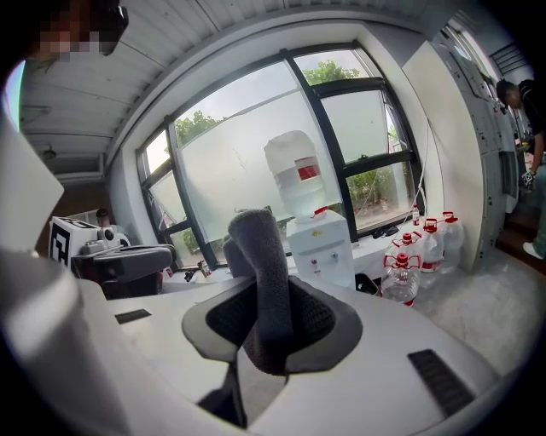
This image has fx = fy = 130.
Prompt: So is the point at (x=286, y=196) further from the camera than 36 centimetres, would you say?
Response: yes

